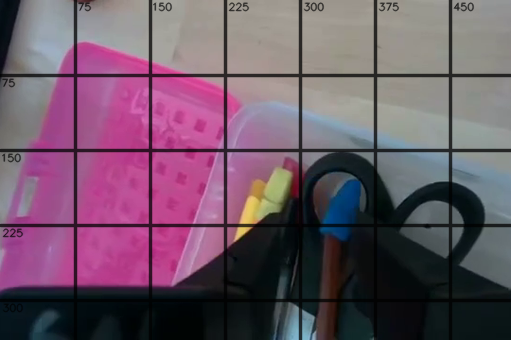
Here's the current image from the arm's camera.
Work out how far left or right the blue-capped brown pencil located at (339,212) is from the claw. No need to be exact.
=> 0.01 m right
